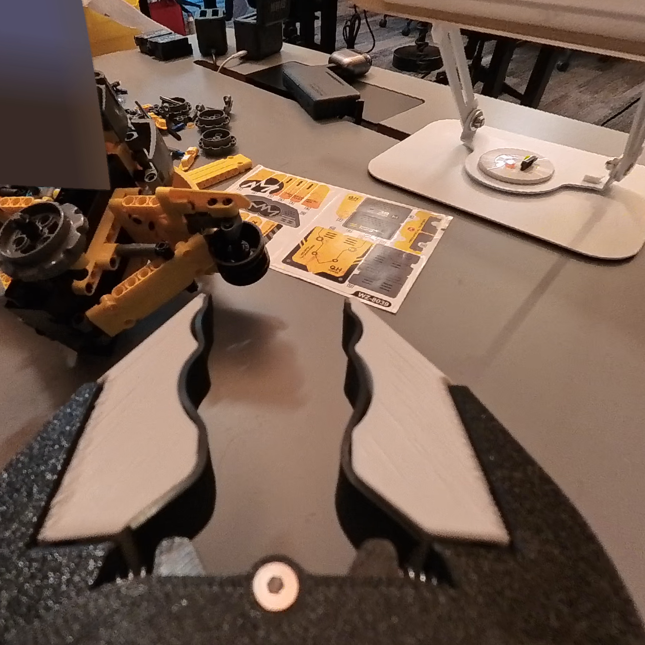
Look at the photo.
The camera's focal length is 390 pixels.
How far is the spot at (574, 206) from where the picture was taken, in cm? Digits only.
Answer:
34.6
Looking at this photo, what's the depth of the spot at (157, 528), in cm? Digits only.
Answer:
6.1
In this image, which is closer: the spot at (571, 356) or the spot at (214, 643)?
Answer:
spot at (214, 643)
Relative to the camera, is the spot at (307, 307) nearer than the spot at (452, 169)?
Answer:
yep
